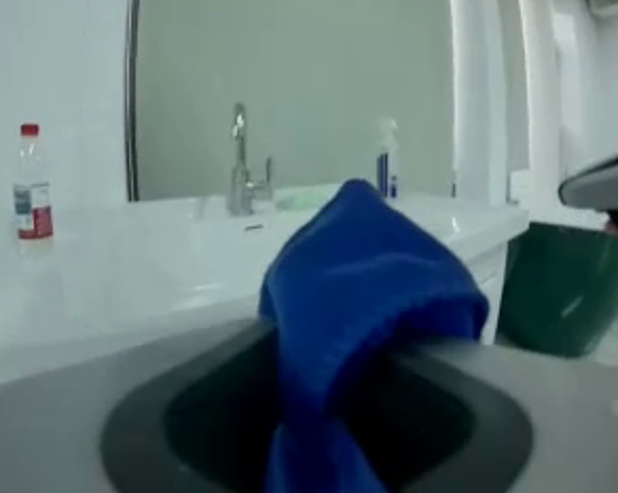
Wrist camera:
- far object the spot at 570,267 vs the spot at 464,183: The spot at 464,183.
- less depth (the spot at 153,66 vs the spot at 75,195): The spot at 75,195.
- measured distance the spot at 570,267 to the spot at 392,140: 781 mm.
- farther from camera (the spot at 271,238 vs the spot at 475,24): The spot at 475,24.
